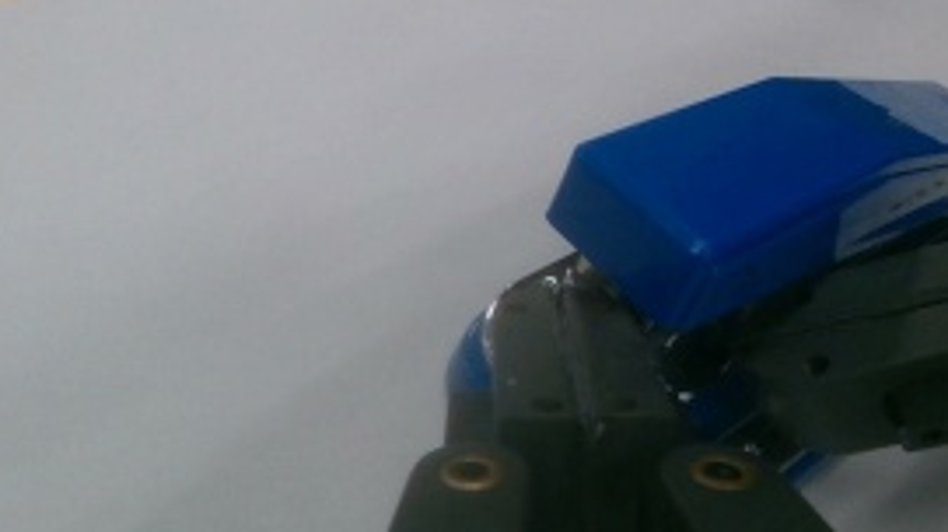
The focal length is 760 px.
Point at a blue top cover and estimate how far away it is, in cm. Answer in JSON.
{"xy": [718, 201], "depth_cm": 8.3}
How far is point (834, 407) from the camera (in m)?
0.102
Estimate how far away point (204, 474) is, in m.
0.124
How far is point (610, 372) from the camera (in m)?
0.068
